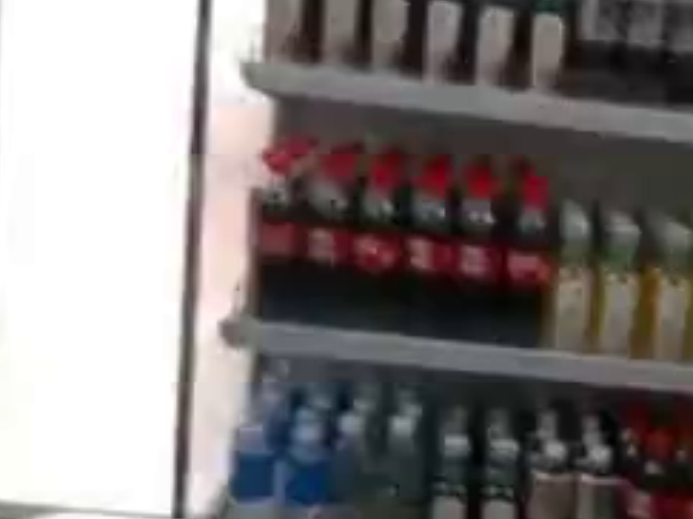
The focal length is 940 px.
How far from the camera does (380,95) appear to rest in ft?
4.309

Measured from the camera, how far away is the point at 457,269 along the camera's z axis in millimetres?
1335

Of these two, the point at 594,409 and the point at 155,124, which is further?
the point at 155,124

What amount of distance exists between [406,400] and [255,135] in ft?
1.571

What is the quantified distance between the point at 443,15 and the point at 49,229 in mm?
1082

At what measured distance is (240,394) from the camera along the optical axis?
5.247 feet

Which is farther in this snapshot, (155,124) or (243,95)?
(155,124)

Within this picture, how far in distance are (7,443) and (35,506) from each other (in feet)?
0.486

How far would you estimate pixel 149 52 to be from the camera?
6.525ft

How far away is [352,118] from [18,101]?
0.756 meters

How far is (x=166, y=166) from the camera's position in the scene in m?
2.016

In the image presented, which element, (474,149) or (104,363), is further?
(104,363)

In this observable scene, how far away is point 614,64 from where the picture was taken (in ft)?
4.357

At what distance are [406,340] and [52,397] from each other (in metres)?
1.069

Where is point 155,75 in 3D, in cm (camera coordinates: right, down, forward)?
(-36.5, -36.5, 199.4)

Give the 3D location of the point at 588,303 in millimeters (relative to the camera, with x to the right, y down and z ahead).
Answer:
(350, 64, 1323)

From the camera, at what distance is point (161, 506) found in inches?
83.75

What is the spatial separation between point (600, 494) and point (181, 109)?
45.37 inches

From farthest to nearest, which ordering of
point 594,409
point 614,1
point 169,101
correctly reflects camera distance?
1. point 169,101
2. point 594,409
3. point 614,1

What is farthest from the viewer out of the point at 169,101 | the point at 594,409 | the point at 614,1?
the point at 169,101

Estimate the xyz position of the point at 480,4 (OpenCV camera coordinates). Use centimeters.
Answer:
(19.1, -35.8, 131.9)

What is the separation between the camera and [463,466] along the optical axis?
1363mm

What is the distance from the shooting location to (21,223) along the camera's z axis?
207.9cm
